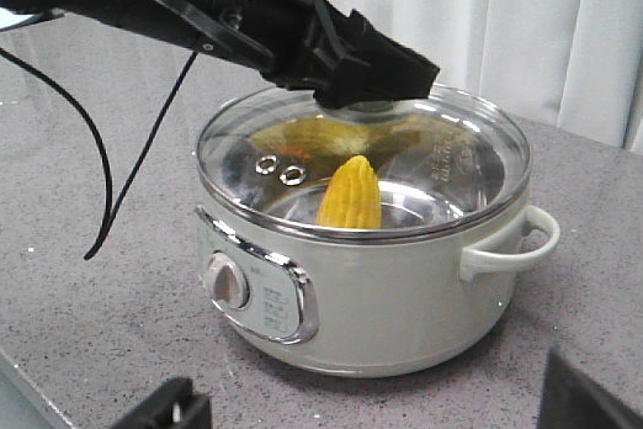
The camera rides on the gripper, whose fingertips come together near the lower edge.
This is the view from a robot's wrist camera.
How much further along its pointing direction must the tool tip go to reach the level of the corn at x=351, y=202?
Approx. 34.3 cm.

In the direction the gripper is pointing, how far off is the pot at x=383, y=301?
Approx. 23.6 cm.

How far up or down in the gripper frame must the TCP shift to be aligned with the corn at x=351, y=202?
Down: 5.6 cm.

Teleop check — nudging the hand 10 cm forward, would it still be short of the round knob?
Yes.

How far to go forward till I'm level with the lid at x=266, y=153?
Approx. 38.2 cm.

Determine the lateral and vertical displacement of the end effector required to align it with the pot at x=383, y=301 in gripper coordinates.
Right: 1.0 cm and down: 8.8 cm.

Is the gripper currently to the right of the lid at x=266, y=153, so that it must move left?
Yes.

